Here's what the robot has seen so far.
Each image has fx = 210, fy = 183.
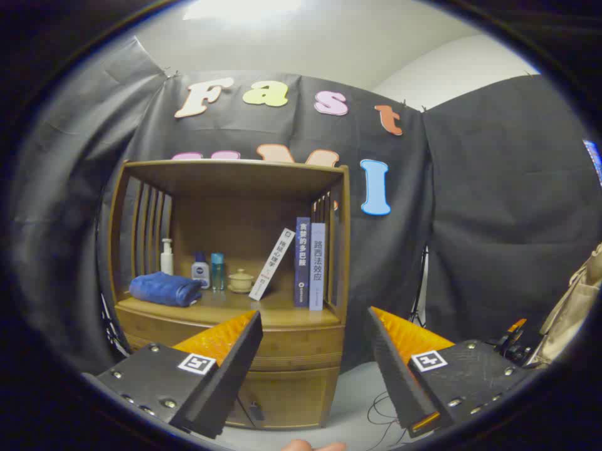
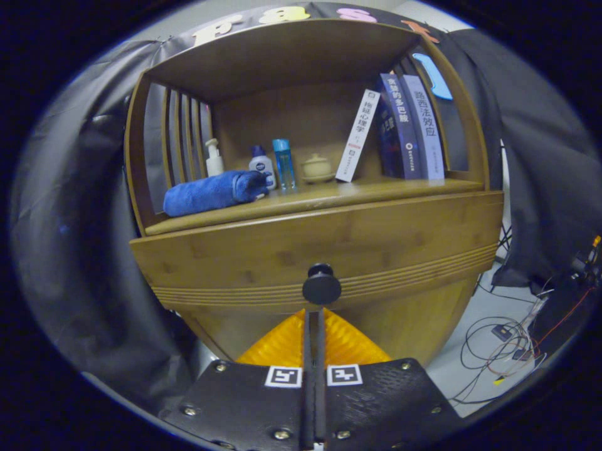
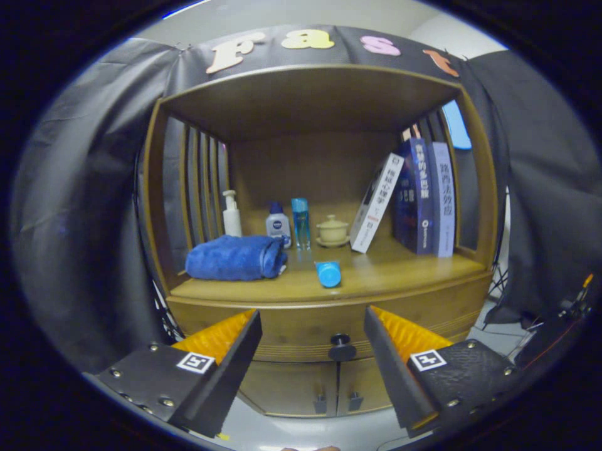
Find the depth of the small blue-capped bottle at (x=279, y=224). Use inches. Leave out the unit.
20.9
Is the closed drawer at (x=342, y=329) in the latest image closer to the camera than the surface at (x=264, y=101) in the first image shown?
Yes.
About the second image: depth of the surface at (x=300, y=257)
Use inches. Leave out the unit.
8.7
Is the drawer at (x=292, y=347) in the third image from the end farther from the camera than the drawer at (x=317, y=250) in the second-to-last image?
Yes.
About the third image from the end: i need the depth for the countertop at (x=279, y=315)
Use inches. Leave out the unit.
17.1
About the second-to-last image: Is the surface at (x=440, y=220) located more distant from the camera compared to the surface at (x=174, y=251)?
No.
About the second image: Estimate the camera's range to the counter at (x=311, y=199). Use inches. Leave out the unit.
9.2
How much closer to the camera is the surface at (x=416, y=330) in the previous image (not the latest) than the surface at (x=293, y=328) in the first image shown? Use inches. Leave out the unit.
3.0
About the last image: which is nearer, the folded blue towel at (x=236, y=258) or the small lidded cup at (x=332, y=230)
folded blue towel
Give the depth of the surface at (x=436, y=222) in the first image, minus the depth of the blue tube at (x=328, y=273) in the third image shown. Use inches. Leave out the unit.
26.1
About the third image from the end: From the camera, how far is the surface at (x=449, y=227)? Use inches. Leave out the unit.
33.2
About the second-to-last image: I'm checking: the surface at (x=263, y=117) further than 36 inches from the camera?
No.
